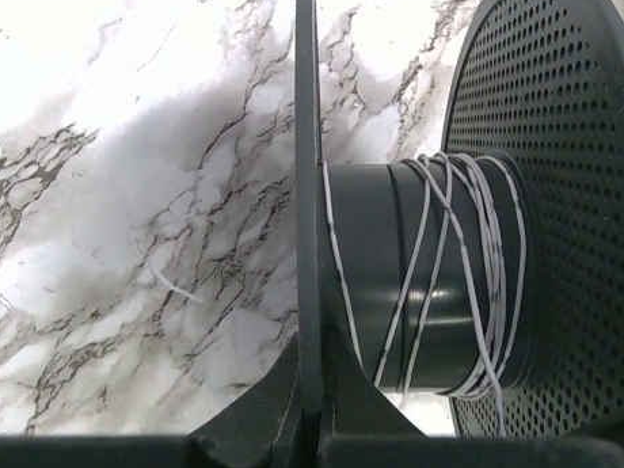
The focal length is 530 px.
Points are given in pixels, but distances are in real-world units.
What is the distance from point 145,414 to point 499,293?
0.179 metres

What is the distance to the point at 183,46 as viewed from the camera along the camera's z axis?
0.254 meters

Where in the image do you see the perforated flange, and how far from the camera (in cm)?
(560,186), 13.7 cm

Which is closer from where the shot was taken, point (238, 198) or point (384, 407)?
point (384, 407)

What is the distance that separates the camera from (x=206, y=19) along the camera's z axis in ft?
0.851

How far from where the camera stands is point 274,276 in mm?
278

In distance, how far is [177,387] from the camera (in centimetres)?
25.5

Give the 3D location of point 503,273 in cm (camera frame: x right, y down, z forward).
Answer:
(5.5, 1.1, 14.8)

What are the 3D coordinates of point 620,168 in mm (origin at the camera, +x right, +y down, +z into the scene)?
(66, -14, 111)

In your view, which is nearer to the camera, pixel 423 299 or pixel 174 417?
pixel 423 299

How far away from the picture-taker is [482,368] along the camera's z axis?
0.154 metres

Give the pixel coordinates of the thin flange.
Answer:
(307, 145)

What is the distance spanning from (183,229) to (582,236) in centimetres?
18.2

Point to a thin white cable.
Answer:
(486,252)

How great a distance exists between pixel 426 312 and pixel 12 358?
0.177 meters

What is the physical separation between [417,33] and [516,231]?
20.3cm

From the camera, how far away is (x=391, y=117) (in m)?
0.310

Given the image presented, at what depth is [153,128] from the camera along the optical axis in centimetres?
24.9

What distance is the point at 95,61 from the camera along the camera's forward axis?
0.779 feet

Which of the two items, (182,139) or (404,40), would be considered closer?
(182,139)
